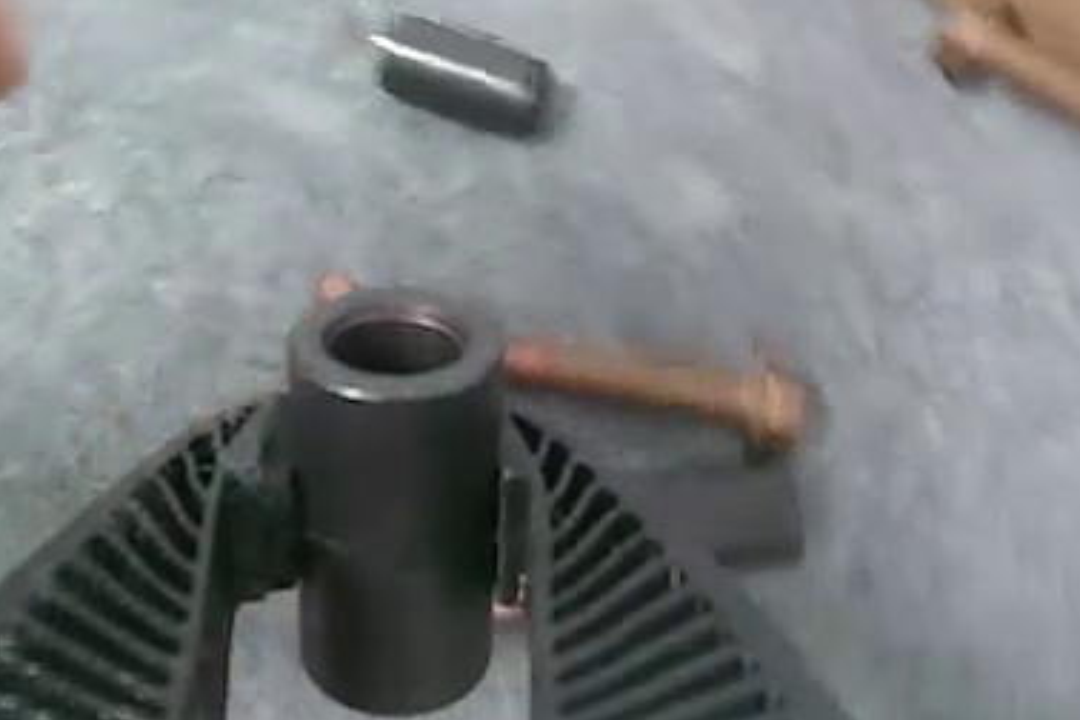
Q1. What gripper opening do I need for the spare sleeve at column 464, row 70, in centimeters?
A1. Approx. 1.9 cm

Q2. Range to the black sleeve at column 392, row 492, in centimeters?
A2. Approx. 11.4 cm

Q3. I'd like to know the distance between the black sleeve at column 392, row 492 and the spare sleeve at column 464, row 70. Answer in centimeters.
A3. Approx. 16.4 cm

Q4. How long is the spare sleeve at column 464, row 70 at its longest point, in centimeters?
A4. Approx. 4.1 cm

